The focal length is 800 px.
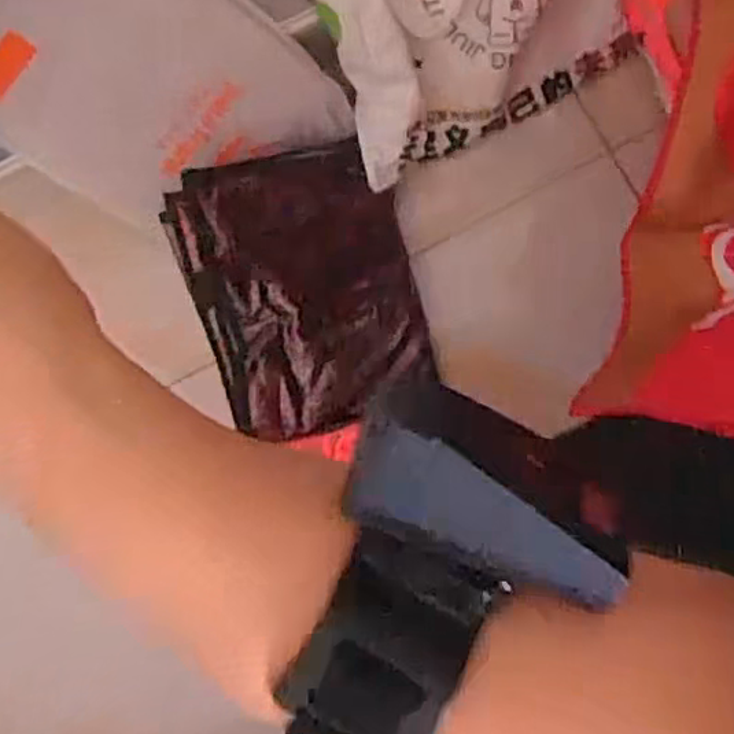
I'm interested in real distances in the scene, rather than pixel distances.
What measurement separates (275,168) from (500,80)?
0.695ft

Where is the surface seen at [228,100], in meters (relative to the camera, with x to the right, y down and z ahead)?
(-0.115, -0.222, 0.640)

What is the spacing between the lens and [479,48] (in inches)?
25.50

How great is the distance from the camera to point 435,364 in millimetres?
731

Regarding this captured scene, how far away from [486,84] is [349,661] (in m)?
0.57

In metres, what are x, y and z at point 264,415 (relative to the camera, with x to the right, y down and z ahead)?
(-0.083, 0.034, 0.682)

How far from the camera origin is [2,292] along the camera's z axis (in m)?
0.22

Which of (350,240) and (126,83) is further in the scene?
(350,240)

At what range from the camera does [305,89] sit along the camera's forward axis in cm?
66.0

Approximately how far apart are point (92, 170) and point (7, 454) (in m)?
0.51

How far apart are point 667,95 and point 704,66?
0.470 ft

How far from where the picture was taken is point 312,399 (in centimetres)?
70.4

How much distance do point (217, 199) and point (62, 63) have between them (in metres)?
0.16

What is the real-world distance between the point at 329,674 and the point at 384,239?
0.54m

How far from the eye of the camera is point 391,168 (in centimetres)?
69.1

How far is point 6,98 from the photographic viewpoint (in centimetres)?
60.1

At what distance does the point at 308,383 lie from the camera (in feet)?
2.30

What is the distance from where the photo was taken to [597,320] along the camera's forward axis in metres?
0.77

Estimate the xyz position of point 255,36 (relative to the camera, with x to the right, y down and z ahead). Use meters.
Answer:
(-0.091, -0.273, 0.623)
